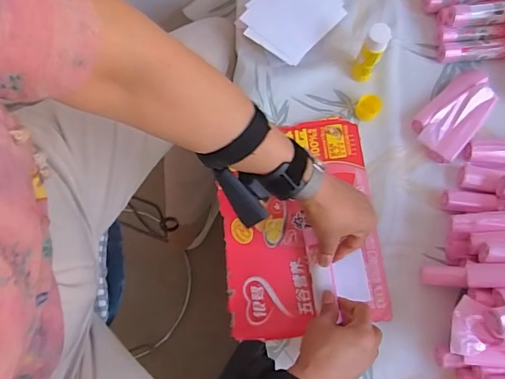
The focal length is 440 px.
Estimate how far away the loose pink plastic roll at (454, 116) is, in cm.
59.7
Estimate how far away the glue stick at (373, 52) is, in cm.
58.1
